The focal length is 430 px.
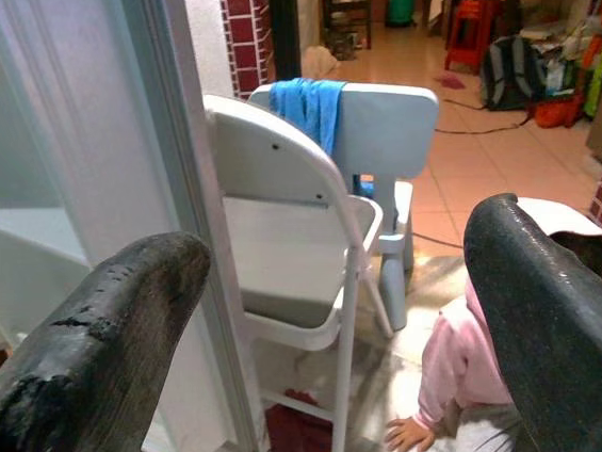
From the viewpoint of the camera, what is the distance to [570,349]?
6.3 centimetres

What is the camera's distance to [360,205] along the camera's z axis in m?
0.857

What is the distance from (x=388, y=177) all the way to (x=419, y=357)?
1.438 feet

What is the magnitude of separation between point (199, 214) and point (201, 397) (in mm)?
246

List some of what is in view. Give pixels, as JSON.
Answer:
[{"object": "white folding chair", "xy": [282, 243]}]

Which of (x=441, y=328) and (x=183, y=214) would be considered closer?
(x=183, y=214)

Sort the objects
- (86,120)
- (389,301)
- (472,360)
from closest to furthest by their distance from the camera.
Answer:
(86,120), (472,360), (389,301)

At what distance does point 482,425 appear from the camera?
0.851 metres

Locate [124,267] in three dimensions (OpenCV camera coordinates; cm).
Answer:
(-3.0, 0.7, 7.3)

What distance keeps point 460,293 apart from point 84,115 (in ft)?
3.564

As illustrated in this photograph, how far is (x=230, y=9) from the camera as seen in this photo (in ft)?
2.766

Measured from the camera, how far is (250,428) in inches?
22.43

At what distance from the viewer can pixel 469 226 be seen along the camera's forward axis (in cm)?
9.9

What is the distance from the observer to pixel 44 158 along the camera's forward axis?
302mm

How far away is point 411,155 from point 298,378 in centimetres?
55.4

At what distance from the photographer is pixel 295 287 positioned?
677 mm

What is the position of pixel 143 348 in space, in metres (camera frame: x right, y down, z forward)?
(-0.026, 0.020, 0.071)
